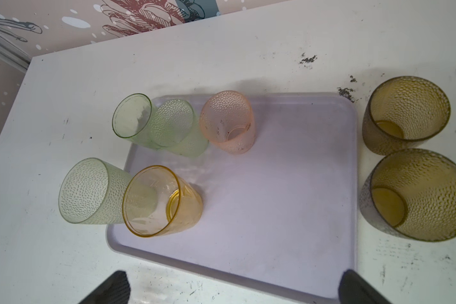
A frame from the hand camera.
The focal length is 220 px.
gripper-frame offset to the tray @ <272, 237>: right 2.2 inches; down 5.5 inches; forward 6.2 inches
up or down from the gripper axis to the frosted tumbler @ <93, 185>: down
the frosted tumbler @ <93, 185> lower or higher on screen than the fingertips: higher
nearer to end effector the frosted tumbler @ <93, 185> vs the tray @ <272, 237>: tray
